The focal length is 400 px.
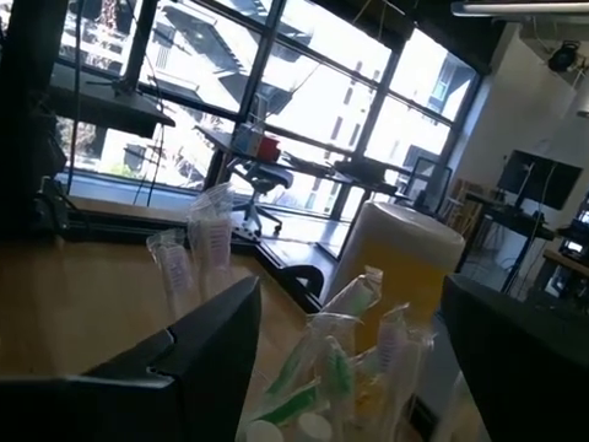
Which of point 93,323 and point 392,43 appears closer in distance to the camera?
point 93,323

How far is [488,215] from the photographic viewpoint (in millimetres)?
3295

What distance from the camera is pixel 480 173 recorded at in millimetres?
4580

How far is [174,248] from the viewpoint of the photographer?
0.249 metres

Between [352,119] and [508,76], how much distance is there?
1.971 m

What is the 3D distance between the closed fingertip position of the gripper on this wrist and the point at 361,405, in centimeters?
14.1

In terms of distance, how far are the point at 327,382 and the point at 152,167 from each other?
11.312 ft

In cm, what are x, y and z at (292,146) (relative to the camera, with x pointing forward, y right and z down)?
(390.0, -1.0, -72.8)

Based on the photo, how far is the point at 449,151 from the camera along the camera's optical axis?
4.692 m

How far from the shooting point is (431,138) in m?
4.636

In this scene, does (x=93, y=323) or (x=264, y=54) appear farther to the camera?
(x=264, y=54)

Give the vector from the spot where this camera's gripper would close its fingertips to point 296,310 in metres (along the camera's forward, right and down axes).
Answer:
(0.488, -0.014, 0.115)

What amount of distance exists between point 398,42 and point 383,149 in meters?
1.113

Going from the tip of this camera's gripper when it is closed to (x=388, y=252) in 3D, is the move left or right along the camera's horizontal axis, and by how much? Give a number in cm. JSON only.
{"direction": "right", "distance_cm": 6.8}

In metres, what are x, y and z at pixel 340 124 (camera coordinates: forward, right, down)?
(4.061, 0.481, -0.993)

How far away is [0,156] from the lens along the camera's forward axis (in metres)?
0.505

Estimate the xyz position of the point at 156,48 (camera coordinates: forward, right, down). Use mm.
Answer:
(3177, -1081, -1358)

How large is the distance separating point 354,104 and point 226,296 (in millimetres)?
4196

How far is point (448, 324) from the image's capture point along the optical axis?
0.099 m

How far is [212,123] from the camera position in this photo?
137.55 inches

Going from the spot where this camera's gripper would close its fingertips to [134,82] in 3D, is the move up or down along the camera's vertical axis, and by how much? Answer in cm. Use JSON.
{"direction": "up", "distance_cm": 48.2}

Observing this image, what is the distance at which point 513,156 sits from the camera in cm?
307.6

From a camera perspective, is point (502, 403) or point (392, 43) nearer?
point (502, 403)

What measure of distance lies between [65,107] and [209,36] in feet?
9.000

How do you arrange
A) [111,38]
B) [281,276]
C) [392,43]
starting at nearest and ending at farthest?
[281,276] → [111,38] → [392,43]

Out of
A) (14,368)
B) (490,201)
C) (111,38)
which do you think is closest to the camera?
(14,368)

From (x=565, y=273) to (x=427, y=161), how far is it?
2.133 m
